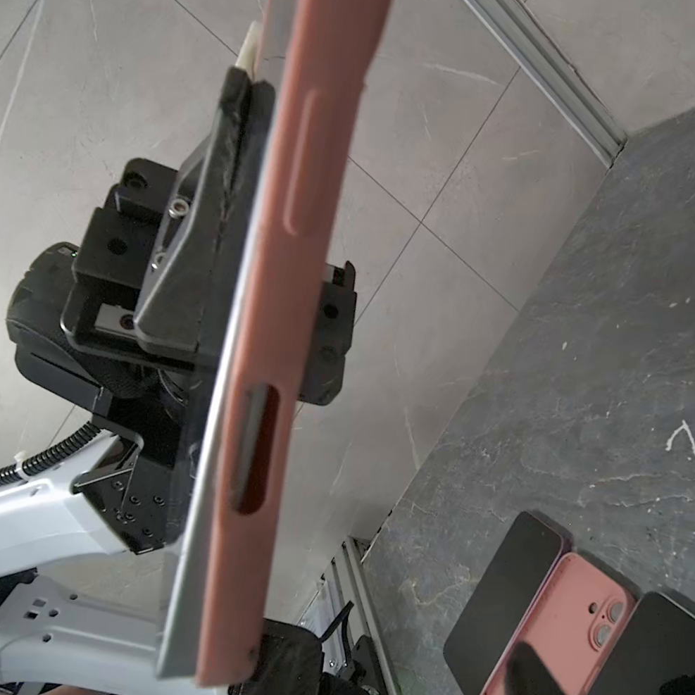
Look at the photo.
How big is the sideways gap from the hand to the pink phone case near column 585, row 603, and which way?
Right: 13.2cm
What forward advance puts the fingertips level with the pink phone case near column 585, row 603?
17.9cm
